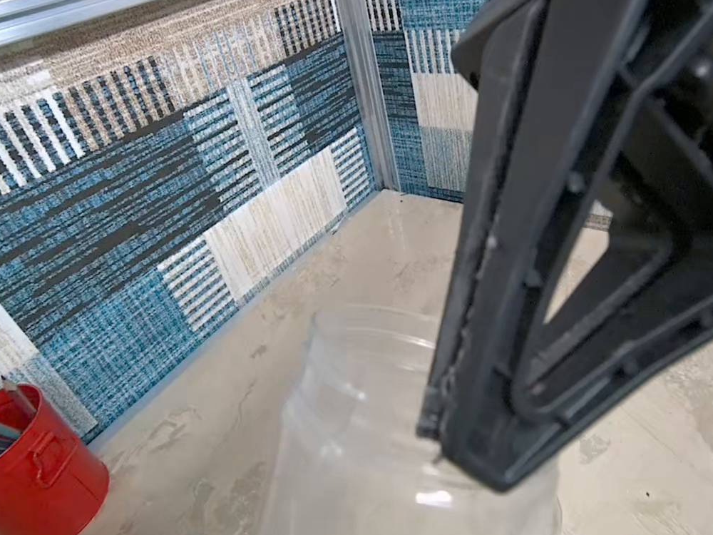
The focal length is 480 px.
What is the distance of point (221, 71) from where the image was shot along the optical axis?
2.060 feet

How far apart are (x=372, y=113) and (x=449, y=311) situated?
0.802m

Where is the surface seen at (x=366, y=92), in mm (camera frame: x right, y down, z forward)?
(21, -283, 823)

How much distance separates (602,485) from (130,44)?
2.008 ft

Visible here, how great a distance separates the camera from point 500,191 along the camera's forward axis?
81 mm

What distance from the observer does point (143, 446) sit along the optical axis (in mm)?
542

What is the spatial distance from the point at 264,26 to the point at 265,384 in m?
0.438

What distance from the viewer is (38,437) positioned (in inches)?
18.06

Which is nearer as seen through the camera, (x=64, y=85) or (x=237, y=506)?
(x=237, y=506)

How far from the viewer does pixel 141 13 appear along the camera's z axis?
54.3cm

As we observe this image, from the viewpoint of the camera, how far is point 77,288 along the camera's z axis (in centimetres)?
56.6

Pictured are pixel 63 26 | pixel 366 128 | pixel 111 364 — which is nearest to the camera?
pixel 63 26

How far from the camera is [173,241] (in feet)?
2.085

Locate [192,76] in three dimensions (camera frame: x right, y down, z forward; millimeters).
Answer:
(-194, -216, 602)

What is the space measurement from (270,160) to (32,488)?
0.445m

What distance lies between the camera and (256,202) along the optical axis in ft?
2.351

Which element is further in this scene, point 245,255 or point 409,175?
point 409,175

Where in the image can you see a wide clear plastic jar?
(368, 431)
